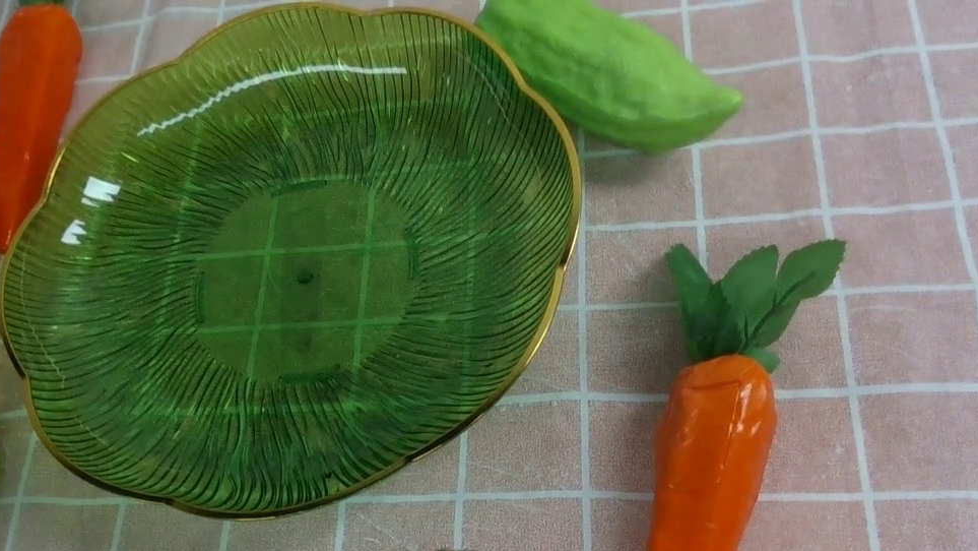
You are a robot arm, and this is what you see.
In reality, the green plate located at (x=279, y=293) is 246 mm wide.
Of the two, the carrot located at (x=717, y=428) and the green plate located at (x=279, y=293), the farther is the green plate.
